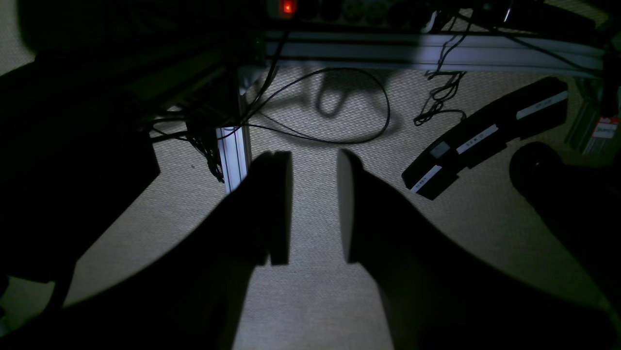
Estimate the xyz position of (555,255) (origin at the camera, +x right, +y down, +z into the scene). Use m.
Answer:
(0.860, 0.281, 0.923)

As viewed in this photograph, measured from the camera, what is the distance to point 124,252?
2.988 ft

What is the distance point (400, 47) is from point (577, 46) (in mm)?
354

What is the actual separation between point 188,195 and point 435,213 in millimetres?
748

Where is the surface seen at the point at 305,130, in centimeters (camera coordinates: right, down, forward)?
(-1.5, -11.6, 67.9)

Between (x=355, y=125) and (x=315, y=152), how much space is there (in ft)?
0.41

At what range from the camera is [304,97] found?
25.04 inches

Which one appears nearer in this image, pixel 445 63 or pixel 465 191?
pixel 445 63

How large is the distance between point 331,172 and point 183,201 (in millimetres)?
454

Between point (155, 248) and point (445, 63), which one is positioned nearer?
point (445, 63)

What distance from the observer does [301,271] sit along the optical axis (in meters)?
0.92

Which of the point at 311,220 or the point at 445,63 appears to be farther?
the point at 311,220

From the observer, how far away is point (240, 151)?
61.8 cm

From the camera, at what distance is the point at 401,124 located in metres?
0.68

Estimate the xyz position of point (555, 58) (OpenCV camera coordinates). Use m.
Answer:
(0.504, -0.241, 0.541)

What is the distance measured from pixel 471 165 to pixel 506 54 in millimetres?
256

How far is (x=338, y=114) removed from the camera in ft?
2.16

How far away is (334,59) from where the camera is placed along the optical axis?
0.54 meters

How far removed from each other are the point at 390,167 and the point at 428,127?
143 millimetres

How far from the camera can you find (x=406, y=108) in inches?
25.80

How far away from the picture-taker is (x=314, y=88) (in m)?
0.62
